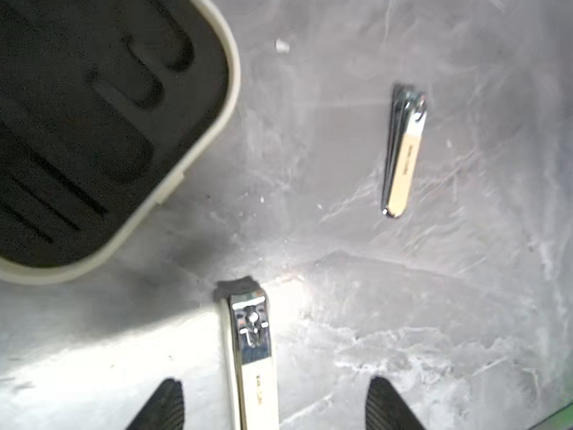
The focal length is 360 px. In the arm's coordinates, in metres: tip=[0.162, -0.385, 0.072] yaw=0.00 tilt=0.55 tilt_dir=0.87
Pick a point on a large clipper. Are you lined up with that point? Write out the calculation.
Large clipper: at (255, 386)
Spot straight below the gripper: (234, 320)
Gap right in the image ≈ 0.008 m
Gap up in the image ≈ -0.028 m
Image right, in the arm's axes = (cos(yaw), sin(yaw)) = (cos(0.00), sin(0.00)) = (1.000, 0.000)
Image up, in the arm's axes = (-sin(yaw), cos(yaw)) = (0.000, 1.000)
Move = gap right × image right + gap up × image up = 0.008 × (1.000, 0.000) + (-0.028) × (0.000, 1.000) = (0.008, -0.028) m
Target = tip + move = (0.162, -0.385) + (0.008, -0.028) = (0.170, -0.413) m
Distance to move = √(0.008² + (-0.028)²) = 0.029 m
Lined up (within 0.02 m)? 0.029 ≥ 0.02, so no
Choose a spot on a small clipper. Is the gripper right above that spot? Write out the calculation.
Small clipper: at (404, 152)
Spot straight below the gripper: (234, 320)
Gap right in the image ≈ 0.083 m
Gap up in the image ≈ 0.063 m
Image right, in the arm's axes = (cos(yaw), sin(yaw)) = (cos(0.00), sin(0.00)) = (1.000, 0.000)
Image up, in the arm's axes = (-sin(yaw), cos(yaw)) = (0.000, 1.000)
Move = gap right × image right + gap up × image up = 0.083 × (1.000, 0.000) + 0.063 × (0.000, 1.000) = (0.083, 0.063) m
Target = tip + move = (0.162, -0.385) + (0.083, 0.063) = (0.245, -0.322) m
Distance to move = √(0.083² + 0.063²) = 0.104 m
Lined up (within 0.02 m)? 0.104 ≥ 0.02, so no
